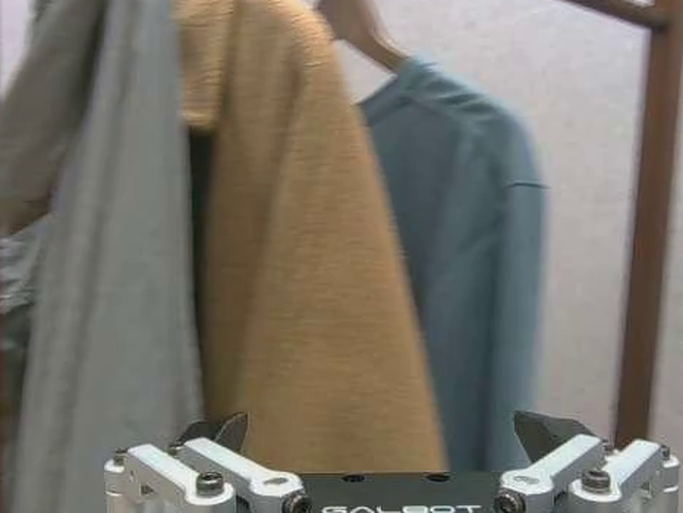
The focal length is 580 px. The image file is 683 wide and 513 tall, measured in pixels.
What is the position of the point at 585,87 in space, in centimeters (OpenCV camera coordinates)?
(39.5, -27.4, 94.1)

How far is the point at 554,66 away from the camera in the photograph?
3.195 ft

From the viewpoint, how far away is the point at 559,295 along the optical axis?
96.8 centimetres

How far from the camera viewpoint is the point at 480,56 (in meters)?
1.06

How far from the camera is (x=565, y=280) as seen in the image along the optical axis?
3.150 feet

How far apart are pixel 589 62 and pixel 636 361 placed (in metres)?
0.58

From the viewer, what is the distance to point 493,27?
1.04m

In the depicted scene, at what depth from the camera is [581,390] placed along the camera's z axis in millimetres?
955

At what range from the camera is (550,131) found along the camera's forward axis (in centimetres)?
97.7

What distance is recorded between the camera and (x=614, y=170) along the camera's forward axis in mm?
917

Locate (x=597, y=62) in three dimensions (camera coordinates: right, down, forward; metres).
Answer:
(0.408, -0.310, 0.929)

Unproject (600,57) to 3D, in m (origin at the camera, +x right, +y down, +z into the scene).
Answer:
(0.412, -0.316, 0.927)

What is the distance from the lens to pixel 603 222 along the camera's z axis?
925 mm
